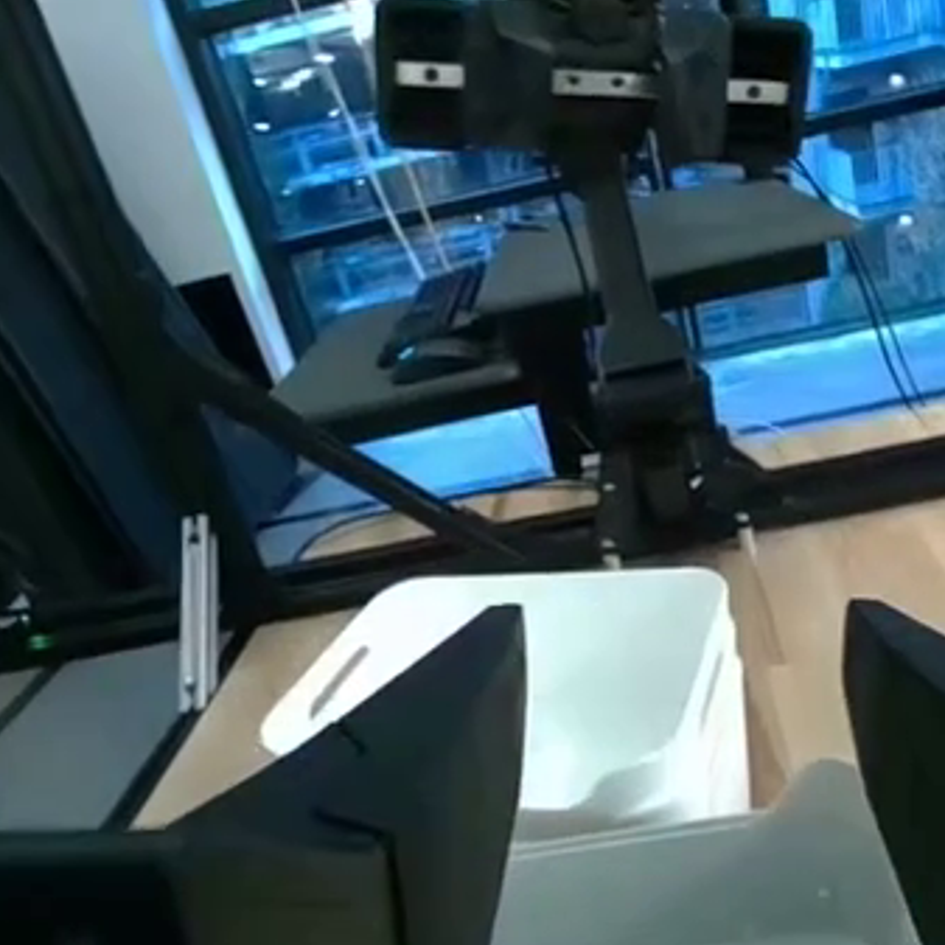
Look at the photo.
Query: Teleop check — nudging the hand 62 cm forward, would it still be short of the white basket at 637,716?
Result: no
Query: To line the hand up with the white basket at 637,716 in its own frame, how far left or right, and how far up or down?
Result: right by 0.3 cm, down by 22.8 cm
